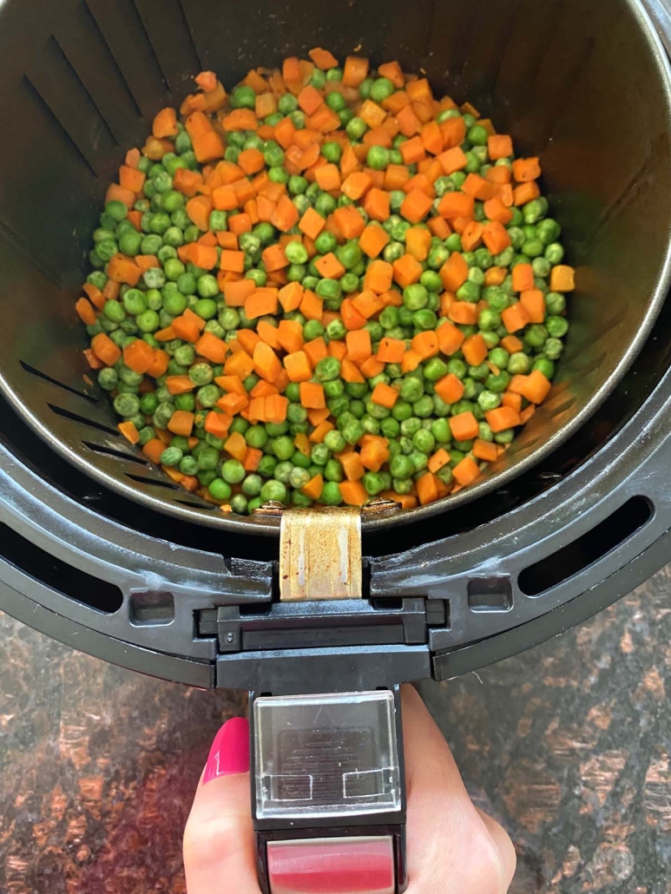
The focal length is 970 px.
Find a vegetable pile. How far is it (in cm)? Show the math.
Position in the image: (323, 288)
Opposite edges: (76, 305), (570, 277)
Apparent size = sqrt((570 - 76)^2 + (305 - 277)^2) = 495 px
True size: about 17.5 cm
Distance = focal length * true size / apparent size = 970 * 17.5 / 495 = 34.3 cm
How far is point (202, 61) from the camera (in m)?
0.344
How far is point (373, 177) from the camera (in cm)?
35.1
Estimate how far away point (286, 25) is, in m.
0.341
